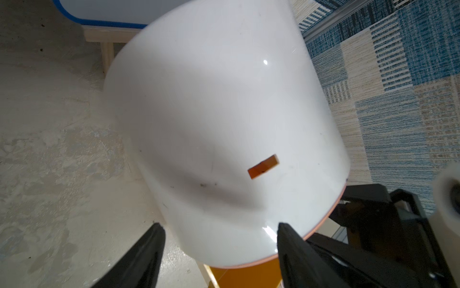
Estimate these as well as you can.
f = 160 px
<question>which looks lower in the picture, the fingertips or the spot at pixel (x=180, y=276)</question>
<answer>The spot at pixel (x=180, y=276).</answer>
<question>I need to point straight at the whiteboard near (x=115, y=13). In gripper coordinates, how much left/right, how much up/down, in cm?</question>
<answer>13.4 cm left, 13.0 cm up.</answer>
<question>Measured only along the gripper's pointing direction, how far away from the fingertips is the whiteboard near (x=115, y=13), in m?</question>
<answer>About 0.181 m.</answer>
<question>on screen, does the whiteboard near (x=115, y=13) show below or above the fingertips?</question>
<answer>Above.</answer>
